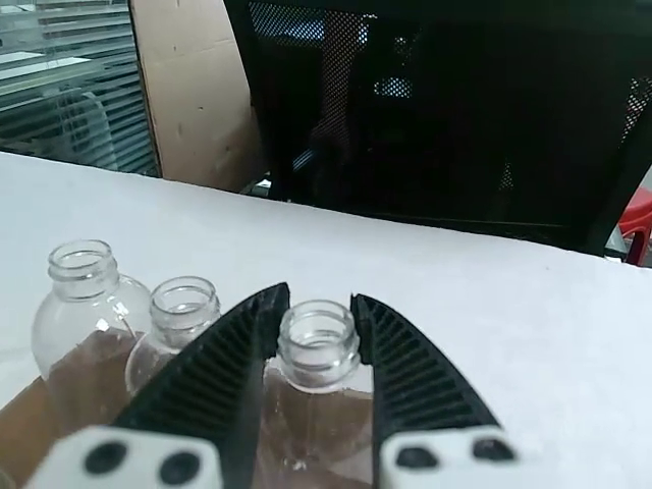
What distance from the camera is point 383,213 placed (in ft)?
1.838

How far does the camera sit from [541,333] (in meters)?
0.289

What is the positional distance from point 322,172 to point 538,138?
9.31 inches

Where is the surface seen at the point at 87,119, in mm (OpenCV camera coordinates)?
(-500, -251, 923)

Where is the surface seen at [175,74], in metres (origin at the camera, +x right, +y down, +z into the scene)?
(-0.348, -0.367, 0.996)

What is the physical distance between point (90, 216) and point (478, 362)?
0.346 meters

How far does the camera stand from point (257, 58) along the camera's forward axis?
0.484 meters

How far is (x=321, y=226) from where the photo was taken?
403mm

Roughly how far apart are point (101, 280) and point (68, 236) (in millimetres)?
270

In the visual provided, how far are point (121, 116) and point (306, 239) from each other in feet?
2.497

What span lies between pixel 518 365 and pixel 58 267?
235 mm

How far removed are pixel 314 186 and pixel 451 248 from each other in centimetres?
23.9

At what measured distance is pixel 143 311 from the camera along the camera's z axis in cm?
16.1

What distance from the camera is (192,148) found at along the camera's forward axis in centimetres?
105.5

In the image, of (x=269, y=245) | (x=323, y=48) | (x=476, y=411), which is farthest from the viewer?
(x=323, y=48)

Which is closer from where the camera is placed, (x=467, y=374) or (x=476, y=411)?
(x=476, y=411)

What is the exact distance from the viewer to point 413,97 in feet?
1.457

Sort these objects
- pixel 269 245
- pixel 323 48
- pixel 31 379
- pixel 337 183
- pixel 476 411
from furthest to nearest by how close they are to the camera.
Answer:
1. pixel 337 183
2. pixel 323 48
3. pixel 269 245
4. pixel 31 379
5. pixel 476 411

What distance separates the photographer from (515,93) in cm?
40.9

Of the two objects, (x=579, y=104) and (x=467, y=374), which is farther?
(x=579, y=104)

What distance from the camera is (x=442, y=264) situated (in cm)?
35.3

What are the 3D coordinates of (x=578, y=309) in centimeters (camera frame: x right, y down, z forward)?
(16.2, 4.3, 31.0)

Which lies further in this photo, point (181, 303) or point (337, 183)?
point (337, 183)
